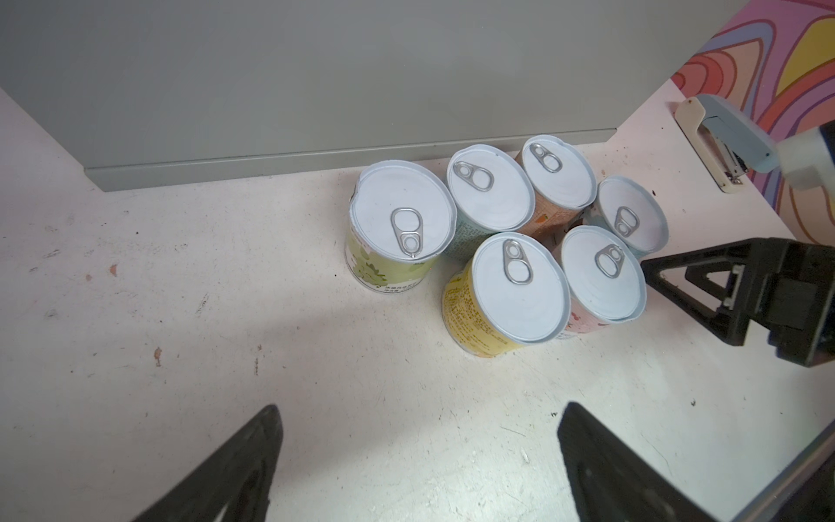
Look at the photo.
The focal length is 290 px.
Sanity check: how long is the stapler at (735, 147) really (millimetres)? 128 millimetres
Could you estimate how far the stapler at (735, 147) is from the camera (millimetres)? 420 millimetres
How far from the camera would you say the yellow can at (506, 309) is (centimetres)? 18.9 centimetres
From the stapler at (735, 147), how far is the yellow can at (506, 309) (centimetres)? 49.4 centimetres
